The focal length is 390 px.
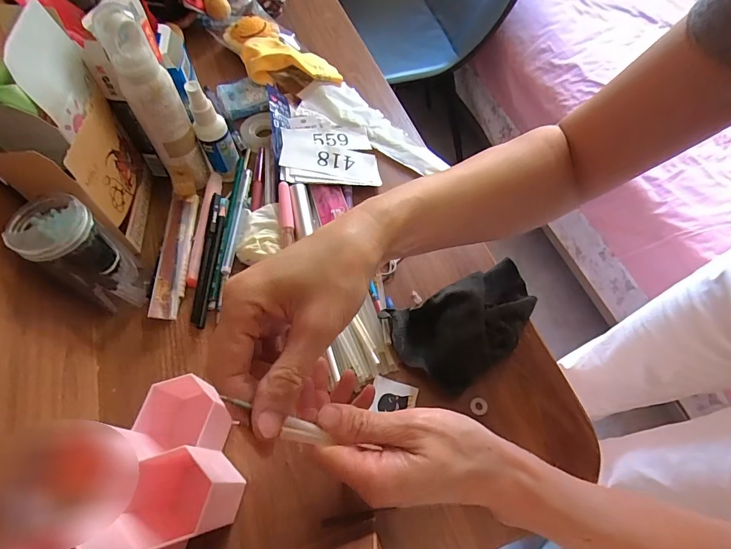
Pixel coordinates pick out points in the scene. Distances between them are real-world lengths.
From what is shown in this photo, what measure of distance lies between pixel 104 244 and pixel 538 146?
14.90 inches

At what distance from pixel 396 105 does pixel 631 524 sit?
1.630 feet

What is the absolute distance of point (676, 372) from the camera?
56.6cm

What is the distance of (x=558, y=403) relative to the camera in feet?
1.087

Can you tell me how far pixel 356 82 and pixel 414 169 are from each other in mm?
186

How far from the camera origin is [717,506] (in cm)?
47.4

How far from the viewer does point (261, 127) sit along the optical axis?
1.675 ft

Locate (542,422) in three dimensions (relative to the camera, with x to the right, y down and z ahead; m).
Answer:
(0.149, 0.125, 0.325)

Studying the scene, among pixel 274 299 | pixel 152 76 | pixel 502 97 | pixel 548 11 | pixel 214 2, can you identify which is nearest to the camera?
pixel 274 299

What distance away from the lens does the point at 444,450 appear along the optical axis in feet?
0.712

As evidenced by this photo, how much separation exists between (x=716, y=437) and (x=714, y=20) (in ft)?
1.724

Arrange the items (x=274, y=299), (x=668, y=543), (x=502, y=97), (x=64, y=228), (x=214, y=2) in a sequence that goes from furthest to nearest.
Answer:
(x=502, y=97), (x=214, y=2), (x=64, y=228), (x=668, y=543), (x=274, y=299)

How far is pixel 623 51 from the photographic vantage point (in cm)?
110.2

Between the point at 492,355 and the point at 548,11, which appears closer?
the point at 492,355

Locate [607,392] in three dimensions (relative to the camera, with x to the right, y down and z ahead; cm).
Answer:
(42.8, 20.8, 68.4)

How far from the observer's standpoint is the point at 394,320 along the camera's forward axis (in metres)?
0.367

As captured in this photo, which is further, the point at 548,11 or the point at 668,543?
the point at 548,11

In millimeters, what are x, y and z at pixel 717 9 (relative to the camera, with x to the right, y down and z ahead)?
(199, -150, 218)

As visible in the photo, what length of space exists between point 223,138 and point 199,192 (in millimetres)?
85

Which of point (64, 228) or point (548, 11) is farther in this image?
point (548, 11)

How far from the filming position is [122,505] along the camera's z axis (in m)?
0.287

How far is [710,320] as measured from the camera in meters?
0.508

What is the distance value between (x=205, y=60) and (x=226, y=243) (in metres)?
0.352
